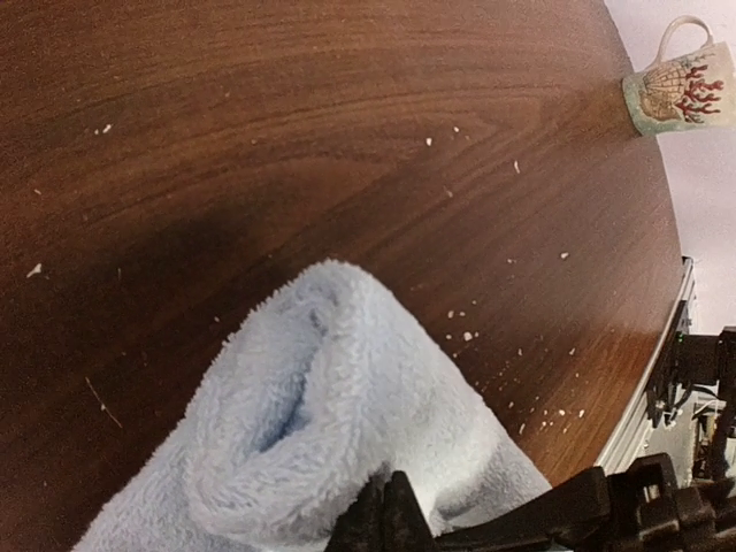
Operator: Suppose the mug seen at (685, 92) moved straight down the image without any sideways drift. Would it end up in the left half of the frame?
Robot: No.
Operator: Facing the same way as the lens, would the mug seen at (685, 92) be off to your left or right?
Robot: Right.
